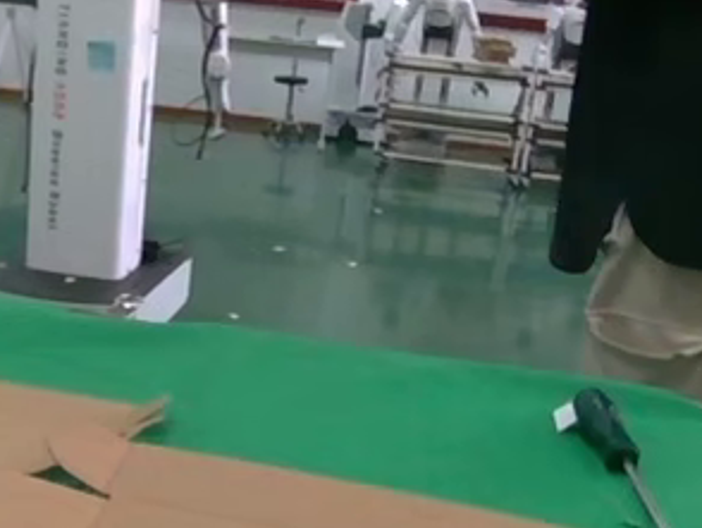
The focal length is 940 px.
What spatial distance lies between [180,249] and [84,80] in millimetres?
707

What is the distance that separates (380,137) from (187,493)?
6.07 meters

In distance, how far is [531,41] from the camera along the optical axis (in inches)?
265.82

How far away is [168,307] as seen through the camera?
107.27 inches

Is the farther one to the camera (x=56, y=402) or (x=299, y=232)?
(x=299, y=232)

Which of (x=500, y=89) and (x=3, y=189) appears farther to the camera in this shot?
(x=500, y=89)

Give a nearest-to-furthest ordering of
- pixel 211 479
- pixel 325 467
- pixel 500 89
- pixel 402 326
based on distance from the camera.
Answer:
pixel 211 479
pixel 325 467
pixel 402 326
pixel 500 89

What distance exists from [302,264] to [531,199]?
2.41m

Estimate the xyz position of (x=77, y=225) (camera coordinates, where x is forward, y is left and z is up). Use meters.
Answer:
(2.550, 0.763, 0.106)

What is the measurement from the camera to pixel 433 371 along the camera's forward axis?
2.586 feet

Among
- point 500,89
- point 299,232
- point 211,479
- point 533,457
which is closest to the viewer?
point 211,479

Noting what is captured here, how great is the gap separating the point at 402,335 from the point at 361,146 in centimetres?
349.7

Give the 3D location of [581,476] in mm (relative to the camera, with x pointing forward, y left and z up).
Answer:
(640, -152, -142)

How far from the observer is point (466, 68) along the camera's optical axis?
6.33 metres

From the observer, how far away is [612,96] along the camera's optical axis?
3.818ft

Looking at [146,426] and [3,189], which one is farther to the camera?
[3,189]

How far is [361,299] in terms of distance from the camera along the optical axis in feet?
12.06

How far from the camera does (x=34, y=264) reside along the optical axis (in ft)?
8.49

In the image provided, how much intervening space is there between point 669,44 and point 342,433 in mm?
695

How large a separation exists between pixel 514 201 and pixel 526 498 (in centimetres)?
535.7

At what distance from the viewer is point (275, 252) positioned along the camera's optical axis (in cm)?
418.5

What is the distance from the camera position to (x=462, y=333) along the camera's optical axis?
11.383 feet

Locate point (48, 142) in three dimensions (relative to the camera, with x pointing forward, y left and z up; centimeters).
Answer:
(249.5, 82.5, 33.3)
